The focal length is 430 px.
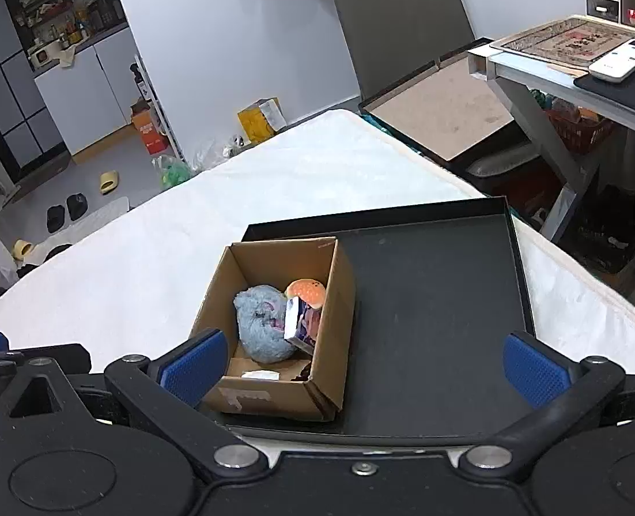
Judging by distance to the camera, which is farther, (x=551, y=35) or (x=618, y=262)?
(x=618, y=262)

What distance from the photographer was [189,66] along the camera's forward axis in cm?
156.4

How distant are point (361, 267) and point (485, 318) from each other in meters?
0.183

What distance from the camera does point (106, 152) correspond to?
252.9cm

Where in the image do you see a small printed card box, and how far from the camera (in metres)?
[302, 325], 0.446 metres

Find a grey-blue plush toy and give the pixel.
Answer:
(261, 325)

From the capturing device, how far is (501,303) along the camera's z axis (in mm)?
471

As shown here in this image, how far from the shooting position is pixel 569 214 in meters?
0.776

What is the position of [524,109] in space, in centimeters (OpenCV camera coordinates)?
(30.8, -22.1, 56.6)

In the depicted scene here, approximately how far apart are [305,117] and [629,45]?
1572 millimetres

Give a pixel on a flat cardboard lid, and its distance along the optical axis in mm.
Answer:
[445, 109], 829 mm

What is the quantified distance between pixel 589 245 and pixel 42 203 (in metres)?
2.844

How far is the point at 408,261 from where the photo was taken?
1.833ft

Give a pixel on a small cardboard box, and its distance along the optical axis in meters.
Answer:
(261, 394), 0.396 meters

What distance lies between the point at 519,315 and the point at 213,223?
54.4 centimetres

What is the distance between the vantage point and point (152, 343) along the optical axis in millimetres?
593

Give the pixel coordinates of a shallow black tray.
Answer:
(428, 311)

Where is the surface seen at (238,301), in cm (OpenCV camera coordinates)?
(-9.2, 5.1, 49.6)

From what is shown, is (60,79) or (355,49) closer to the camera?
(355,49)

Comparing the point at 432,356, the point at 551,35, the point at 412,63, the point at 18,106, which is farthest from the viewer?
the point at 18,106

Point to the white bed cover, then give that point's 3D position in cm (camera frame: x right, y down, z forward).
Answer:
(134, 264), at (-34.1, 1.7, 75.2)

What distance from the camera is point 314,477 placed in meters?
0.060

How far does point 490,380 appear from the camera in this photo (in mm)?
413
